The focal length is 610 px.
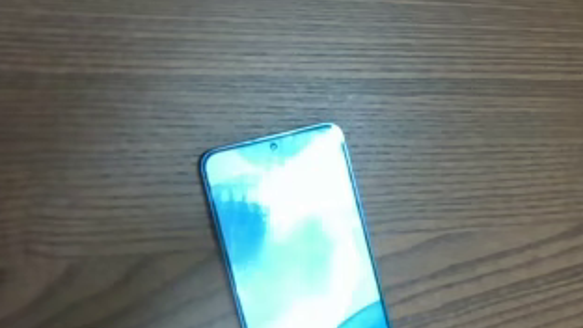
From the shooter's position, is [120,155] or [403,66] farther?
[403,66]

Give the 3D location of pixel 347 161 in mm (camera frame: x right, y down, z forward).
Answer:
(31, -2, 330)

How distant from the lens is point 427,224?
34.6 centimetres

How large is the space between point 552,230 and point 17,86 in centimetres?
30.4

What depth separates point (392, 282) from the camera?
0.34 meters

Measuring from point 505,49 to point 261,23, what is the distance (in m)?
0.15

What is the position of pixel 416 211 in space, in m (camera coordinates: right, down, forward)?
(0.072, 0.028, 0.345)

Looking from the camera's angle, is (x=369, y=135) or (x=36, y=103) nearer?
(x=36, y=103)

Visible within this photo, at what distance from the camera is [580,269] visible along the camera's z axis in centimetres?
36.6

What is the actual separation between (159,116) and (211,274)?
0.08 meters

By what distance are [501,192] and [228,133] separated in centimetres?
16.6

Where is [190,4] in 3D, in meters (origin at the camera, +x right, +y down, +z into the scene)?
(-0.050, -0.082, 0.325)

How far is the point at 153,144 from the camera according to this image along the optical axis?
320mm

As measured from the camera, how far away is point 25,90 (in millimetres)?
310

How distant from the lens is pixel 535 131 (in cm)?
36.2

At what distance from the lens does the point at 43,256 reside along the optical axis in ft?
1.02

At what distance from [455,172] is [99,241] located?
19.3 centimetres

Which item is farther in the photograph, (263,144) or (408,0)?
(408,0)

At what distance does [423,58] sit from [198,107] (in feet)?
0.43

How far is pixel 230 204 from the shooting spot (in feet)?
1.04

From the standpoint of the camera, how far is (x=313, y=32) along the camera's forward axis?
336 mm
